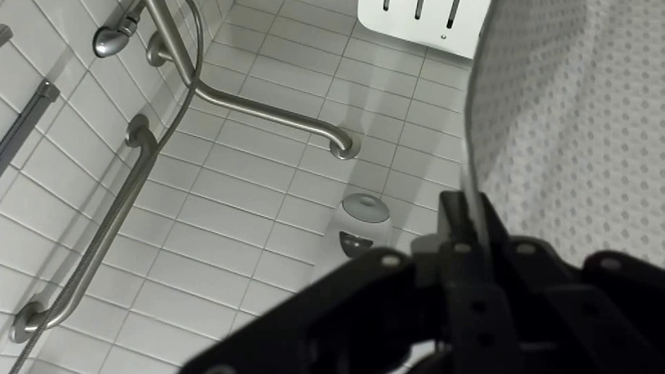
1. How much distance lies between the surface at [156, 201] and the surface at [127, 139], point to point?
0.17 m
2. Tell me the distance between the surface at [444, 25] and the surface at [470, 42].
0.09 m
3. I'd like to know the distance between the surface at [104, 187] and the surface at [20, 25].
0.44 m
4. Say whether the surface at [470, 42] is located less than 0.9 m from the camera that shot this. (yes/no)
no
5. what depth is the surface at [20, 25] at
0.80 m
